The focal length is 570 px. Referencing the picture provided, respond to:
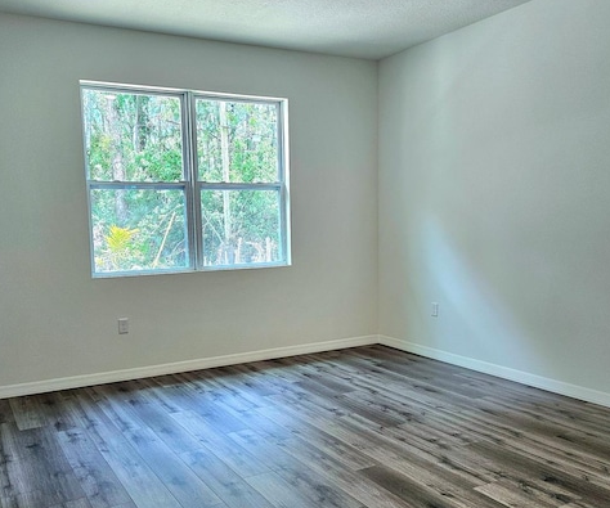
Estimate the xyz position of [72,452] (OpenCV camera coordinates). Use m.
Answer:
(-1.28, 1.09, 3.06)

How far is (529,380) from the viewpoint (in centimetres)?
423

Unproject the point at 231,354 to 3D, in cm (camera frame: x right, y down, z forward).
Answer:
(-65, 88, 495)

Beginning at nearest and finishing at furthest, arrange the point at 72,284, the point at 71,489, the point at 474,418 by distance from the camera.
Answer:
the point at 71,489 → the point at 474,418 → the point at 72,284

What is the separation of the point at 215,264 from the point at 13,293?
1590 mm

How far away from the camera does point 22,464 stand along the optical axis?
289cm

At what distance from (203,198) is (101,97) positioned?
110 centimetres

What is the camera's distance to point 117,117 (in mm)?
4468

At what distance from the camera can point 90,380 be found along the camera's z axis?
14.1 ft

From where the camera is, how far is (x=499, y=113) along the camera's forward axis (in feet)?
14.4

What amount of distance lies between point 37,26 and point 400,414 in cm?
364

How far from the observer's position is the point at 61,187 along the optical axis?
4179 mm

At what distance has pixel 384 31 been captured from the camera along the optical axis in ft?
15.4

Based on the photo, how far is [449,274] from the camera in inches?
192

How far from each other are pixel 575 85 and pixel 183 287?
10.5 feet

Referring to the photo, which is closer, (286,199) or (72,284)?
(72,284)

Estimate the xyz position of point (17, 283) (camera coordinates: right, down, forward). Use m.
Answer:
(-2.05, 0.21, 4.03)

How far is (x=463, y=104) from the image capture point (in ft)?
15.4

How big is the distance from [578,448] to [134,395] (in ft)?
9.43

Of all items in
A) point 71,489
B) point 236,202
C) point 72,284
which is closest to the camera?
point 71,489

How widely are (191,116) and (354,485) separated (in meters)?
3.24

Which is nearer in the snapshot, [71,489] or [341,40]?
[71,489]

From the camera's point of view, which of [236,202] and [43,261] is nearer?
[43,261]
